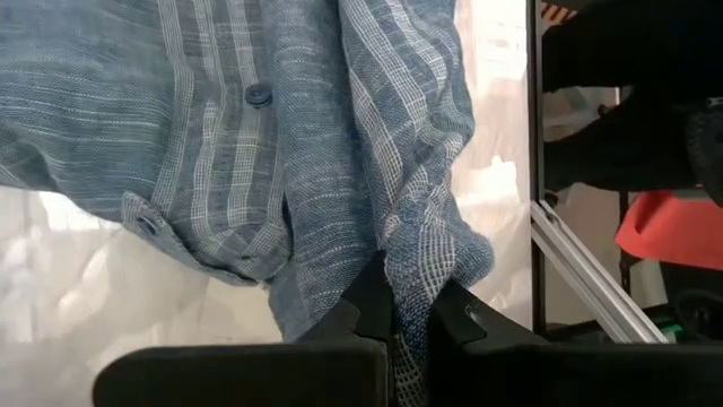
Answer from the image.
<question>What depth would a depth sensor at the camera report for the spot at column 87, row 357, in cm?</question>
<answer>18 cm</answer>
<question>What depth would a depth sensor at the camera report for the spot at column 175, row 332, in cm?</question>
<answer>19 cm</answer>
<question>What depth would a depth sensor at the camera report for the shirt at column 226, row 147, in cm?</question>
<answer>18 cm</answer>
<question>What depth would a depth sensor at the camera report for the spot at column 33, row 374, in cm?</question>
<answer>17 cm</answer>
<question>What depth would a depth sensor at the camera report for the spot at column 328, row 370, in cm?</question>
<answer>4 cm</answer>
<question>What depth would a depth sensor at the camera report for the spot at column 196, row 44, in cm?</question>
<answer>19 cm</answer>
<question>Under 4.3 cm from the camera, the spot at column 349, row 313? Answer yes or no.</question>
<answer>no</answer>
